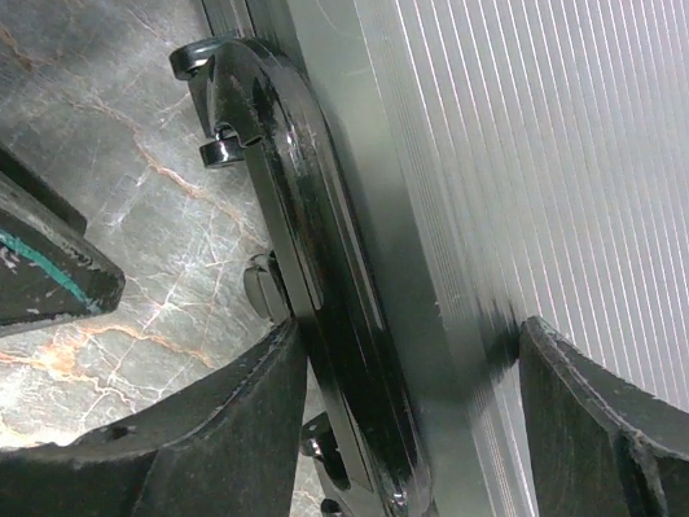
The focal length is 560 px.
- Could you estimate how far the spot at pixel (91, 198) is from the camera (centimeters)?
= 19.7
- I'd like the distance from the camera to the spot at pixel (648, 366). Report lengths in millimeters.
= 169
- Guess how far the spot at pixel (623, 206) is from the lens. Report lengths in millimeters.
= 162
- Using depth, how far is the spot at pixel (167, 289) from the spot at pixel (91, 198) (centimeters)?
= 3.9
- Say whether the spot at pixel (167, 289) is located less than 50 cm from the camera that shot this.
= Yes.
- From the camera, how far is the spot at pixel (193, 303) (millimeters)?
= 210
